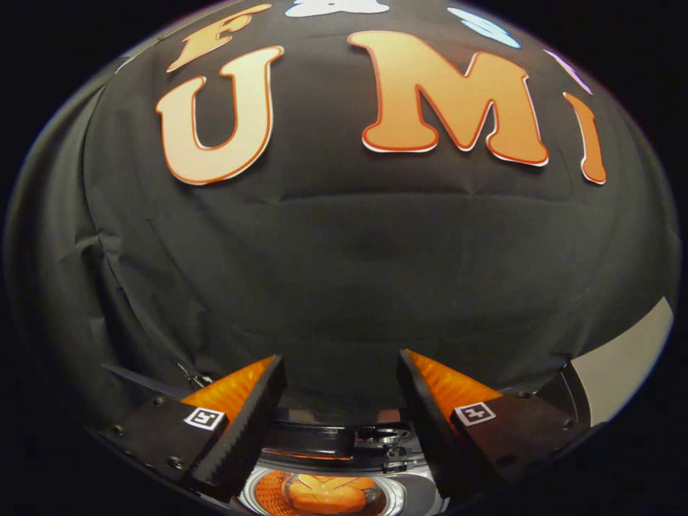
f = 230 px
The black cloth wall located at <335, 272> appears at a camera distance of 47 cm.
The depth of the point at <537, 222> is 36 cm.
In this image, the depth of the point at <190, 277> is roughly 53 cm.
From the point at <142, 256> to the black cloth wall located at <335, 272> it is 55 cm.
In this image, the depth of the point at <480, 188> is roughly 36 cm.
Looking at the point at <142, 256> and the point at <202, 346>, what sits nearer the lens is the point at <142, 256>.
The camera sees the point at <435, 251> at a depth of 42 cm.
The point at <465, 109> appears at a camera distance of 29 cm.
